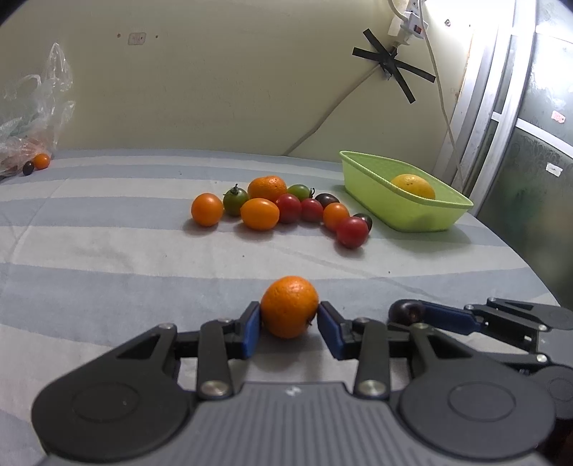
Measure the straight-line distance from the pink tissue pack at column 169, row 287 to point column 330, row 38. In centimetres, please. Pink tissue pack not visible.
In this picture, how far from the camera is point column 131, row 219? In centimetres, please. 22.4
